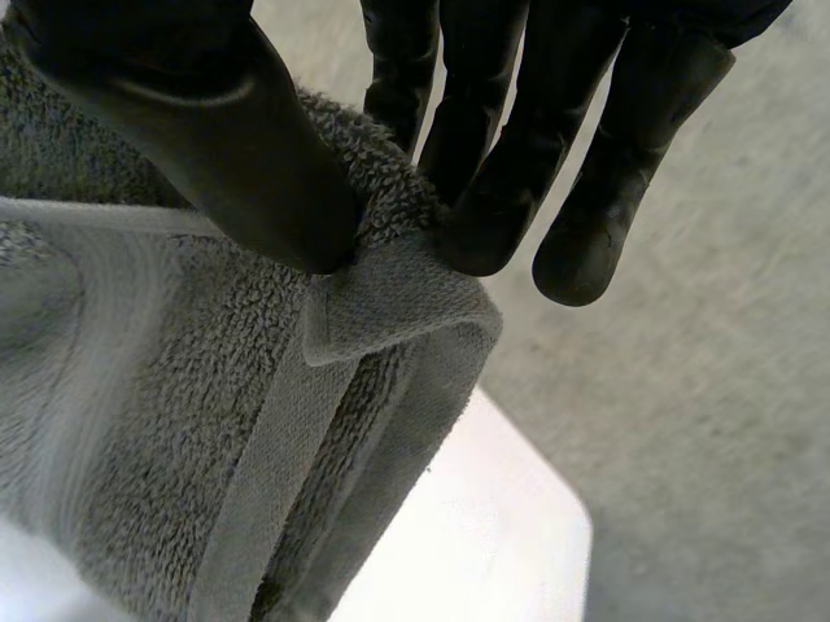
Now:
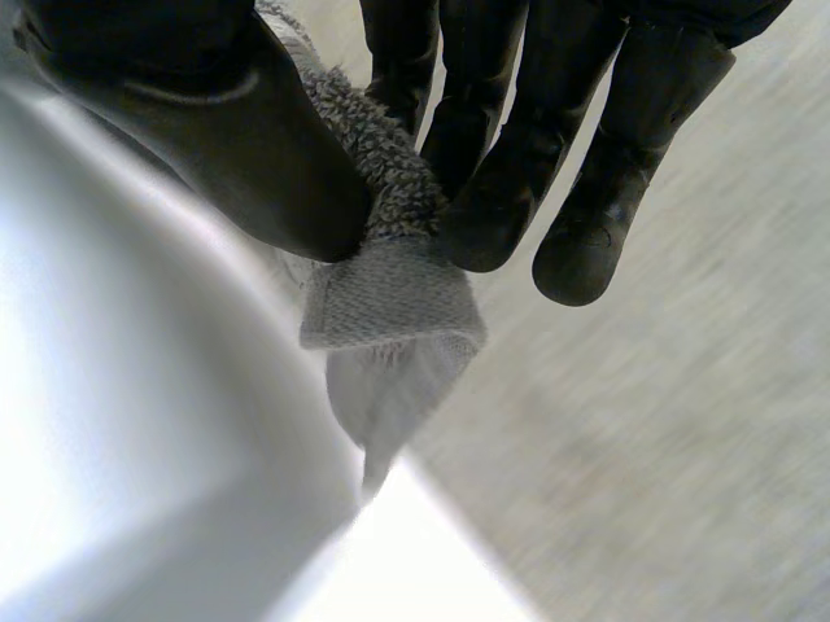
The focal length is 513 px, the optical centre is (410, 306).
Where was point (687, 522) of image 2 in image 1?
[628, 366]
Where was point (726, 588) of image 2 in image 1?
[654, 410]
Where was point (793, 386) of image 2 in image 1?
[705, 263]
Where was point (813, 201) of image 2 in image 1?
[726, 119]
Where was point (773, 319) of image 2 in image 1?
[693, 213]
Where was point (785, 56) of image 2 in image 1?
out of view
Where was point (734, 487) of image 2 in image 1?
[662, 339]
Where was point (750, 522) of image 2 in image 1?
[671, 363]
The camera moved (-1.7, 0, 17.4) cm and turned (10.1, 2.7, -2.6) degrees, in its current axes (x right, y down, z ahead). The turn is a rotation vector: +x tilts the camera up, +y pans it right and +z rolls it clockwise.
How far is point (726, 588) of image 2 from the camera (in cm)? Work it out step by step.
In image 1: (654, 410)
Lens distortion: small
With the camera's turn undone = (654, 410) rotated by (-10.1, -2.7, 2.6) degrees = (630, 516)
Disparity in x = 630 - 726 = -96 px
Pixels from centre = 630 - 410 = 220 px
Depth = (focal length · move right - pixels from centre · move ahead) / disparity = (513 · (-1.7) - 220 · 17.4) / (-96) = (-872.1 - 3828) / (-96) = -4700.1 / (-96) = 49.0 cm
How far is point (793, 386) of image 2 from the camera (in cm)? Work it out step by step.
In image 1: (705, 263)
Lens distortion: small
With the camera's turn undone = (705, 263) rotated by (-10.1, -2.7, 2.6) degrees = (674, 366)
Disparity in x = 674 - 793 = -119 px
Pixels from centre = 674 - 410 = 264 px
Depth = (focal length · move right - pixels from centre · move ahead) / disparity = (513 · (-1.7) - 264 · 17.4) / (-119) = (-872.1 - 4593.6) / (-119) = -5465.7 / (-119) = 45.9 cm
